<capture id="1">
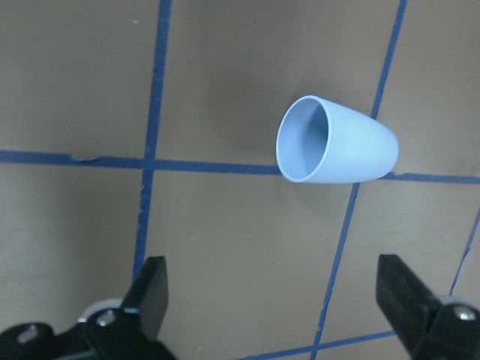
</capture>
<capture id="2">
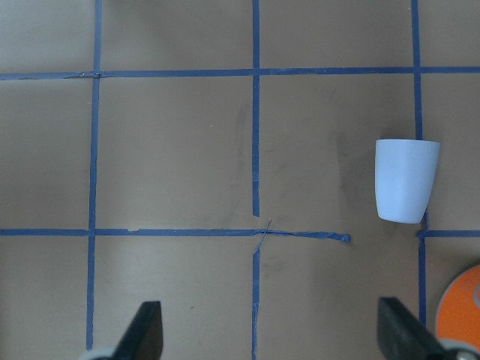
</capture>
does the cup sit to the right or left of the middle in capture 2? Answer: Right
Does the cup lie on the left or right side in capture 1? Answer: Right
